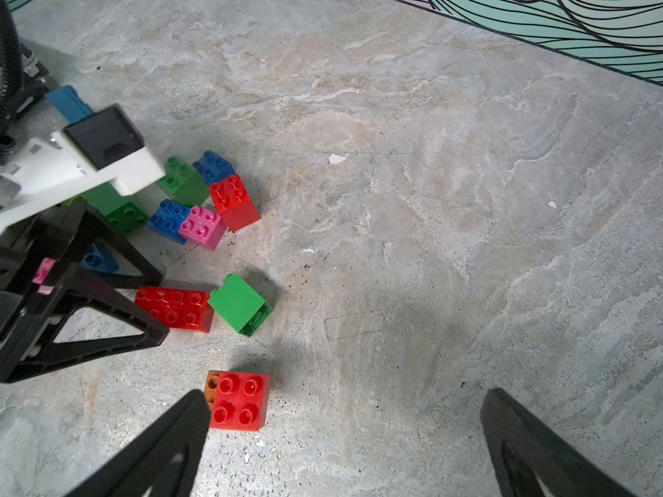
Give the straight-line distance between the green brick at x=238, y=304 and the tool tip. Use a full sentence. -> Right now, the green brick at x=238, y=304 is 0.162 m from the gripper tips.
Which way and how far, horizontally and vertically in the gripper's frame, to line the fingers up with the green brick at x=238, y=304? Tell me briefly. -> Move 0.085 m left and 0.057 m down.
